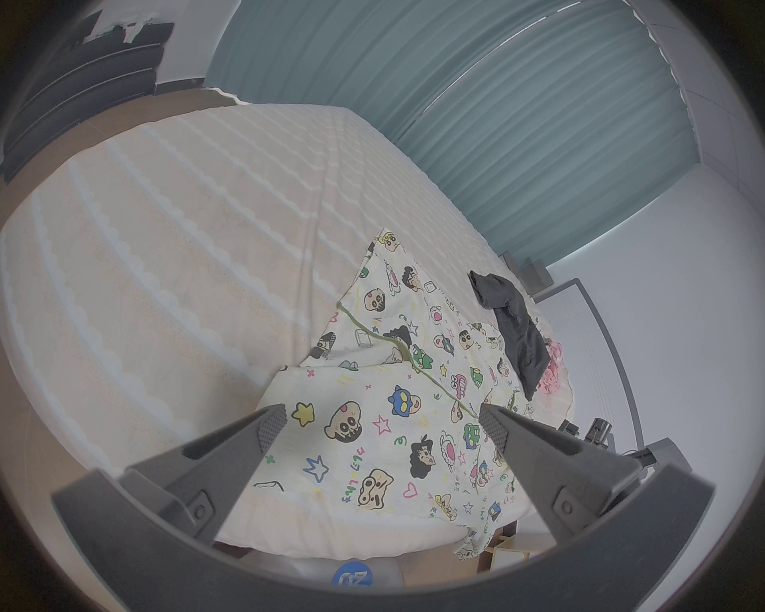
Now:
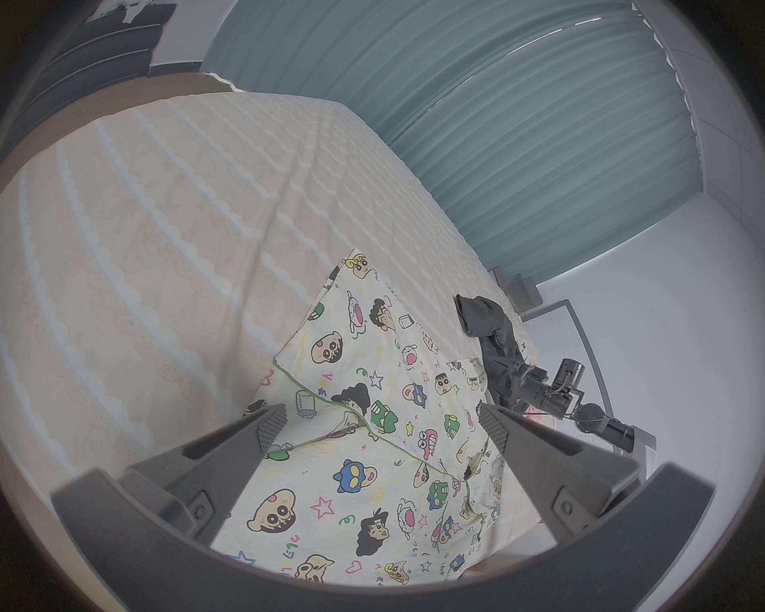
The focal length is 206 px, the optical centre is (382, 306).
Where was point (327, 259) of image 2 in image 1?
[364, 237]
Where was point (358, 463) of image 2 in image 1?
[406, 391]
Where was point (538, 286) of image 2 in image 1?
[548, 267]
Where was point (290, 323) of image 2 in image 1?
[346, 279]
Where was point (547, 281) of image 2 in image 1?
[556, 262]
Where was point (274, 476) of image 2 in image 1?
[346, 386]
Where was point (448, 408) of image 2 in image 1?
[472, 361]
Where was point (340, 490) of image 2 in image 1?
[393, 412]
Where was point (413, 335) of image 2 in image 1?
[437, 298]
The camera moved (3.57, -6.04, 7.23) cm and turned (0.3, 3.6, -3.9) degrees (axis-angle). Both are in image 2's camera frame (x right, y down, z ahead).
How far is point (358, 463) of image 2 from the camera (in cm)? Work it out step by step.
In image 1: (406, 391)
Lens distortion: too large to triangulate
Estimated depth ≈ 19.9 cm
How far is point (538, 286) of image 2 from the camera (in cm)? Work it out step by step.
In image 1: (548, 267)
Lens distortion: too large to triangulate
Estimated depth ≈ 162.1 cm
